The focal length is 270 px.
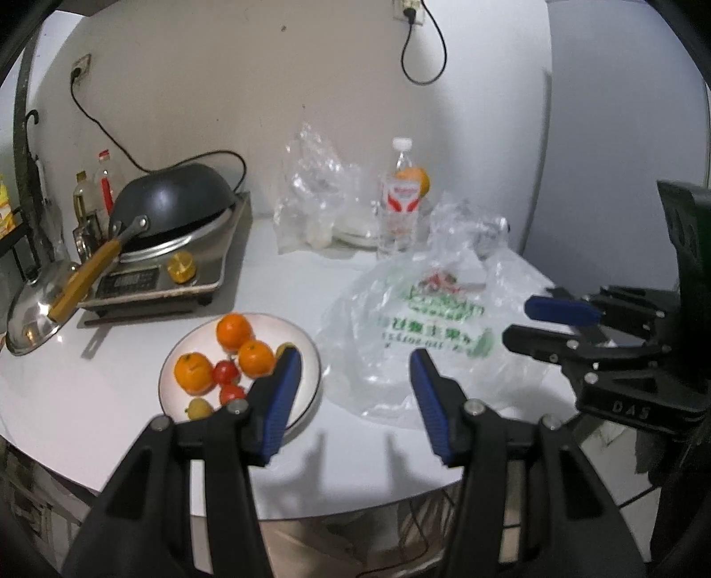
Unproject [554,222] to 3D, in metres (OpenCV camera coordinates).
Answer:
(0.546, -0.175, 0.578)

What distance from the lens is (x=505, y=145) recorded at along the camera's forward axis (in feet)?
2.35

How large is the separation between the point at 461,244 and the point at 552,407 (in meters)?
0.28

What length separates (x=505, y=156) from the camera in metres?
0.74

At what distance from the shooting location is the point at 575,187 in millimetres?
478

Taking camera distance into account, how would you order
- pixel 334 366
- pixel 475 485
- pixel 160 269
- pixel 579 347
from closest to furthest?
pixel 475 485, pixel 579 347, pixel 334 366, pixel 160 269

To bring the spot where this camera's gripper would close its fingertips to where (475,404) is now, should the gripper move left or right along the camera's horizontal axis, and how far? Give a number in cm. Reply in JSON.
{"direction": "right", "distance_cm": 3.7}

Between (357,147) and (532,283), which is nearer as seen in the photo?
(532,283)

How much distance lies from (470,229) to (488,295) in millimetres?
110

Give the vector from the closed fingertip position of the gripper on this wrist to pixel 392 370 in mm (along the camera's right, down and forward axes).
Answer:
(45, 58, 165)

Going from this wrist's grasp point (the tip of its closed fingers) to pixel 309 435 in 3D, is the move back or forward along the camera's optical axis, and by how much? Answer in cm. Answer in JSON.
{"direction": "forward", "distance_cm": 9.3}

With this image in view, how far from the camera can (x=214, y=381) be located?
0.24 meters

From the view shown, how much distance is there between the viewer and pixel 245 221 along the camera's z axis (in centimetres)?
67.8

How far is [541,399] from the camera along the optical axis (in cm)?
24.7

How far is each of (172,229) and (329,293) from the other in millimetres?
298

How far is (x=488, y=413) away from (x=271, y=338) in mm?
283

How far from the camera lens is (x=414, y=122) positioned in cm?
64.5

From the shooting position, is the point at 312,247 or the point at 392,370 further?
the point at 312,247

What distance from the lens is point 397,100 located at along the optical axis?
0.60 m

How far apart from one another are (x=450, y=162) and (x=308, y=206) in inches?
20.75

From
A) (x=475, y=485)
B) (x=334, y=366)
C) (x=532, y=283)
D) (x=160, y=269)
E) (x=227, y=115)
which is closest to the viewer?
(x=475, y=485)

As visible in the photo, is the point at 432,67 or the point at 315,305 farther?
the point at 432,67

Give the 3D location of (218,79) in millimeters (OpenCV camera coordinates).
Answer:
(-340, -526, 475)

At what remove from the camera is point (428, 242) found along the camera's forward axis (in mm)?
411

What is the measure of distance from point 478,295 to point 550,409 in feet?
0.69

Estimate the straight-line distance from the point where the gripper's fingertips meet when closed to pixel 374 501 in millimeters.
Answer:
146

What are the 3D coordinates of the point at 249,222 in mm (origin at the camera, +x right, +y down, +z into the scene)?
(-273, -170, 669)
